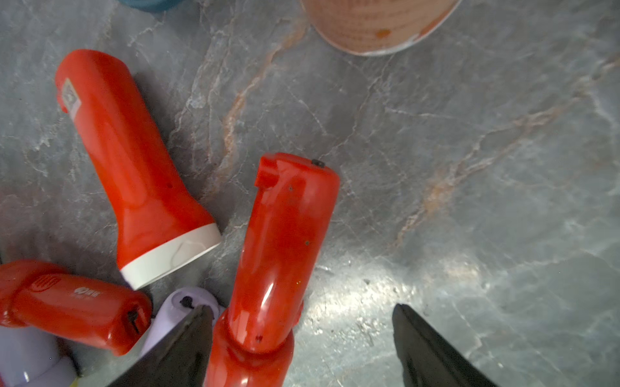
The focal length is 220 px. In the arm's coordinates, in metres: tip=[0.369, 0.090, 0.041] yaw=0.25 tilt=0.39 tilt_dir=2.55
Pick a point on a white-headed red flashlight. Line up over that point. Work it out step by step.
White-headed red flashlight: pixel (134, 174)
Spot straight below the gripper: (320, 274)
Offset right in the image ≈ -0.089 m
Offset up in the image ≈ 0.055 m
Image right, in the arm's axes = (cos(yaw), sin(yaw)) = (cos(0.25), sin(0.25)) = (0.969, 0.247)
Image up, in the arm's axes = (-sin(yaw), cos(yaw)) = (-0.247, 0.969)
Move = offset right * image right + offset up * image up = -0.089 * (0.969, 0.247) + 0.055 * (-0.247, 0.969) = (-0.100, 0.031) m
New position = tip + move = (0.369, 0.090) + (-0.100, 0.031) = (0.269, 0.121) m
Distance to move = sqrt((-0.100)^2 + 0.031^2) = 0.105 m
Lined up to begin with (within 0.02 m)? 0.105 >= 0.02, so no
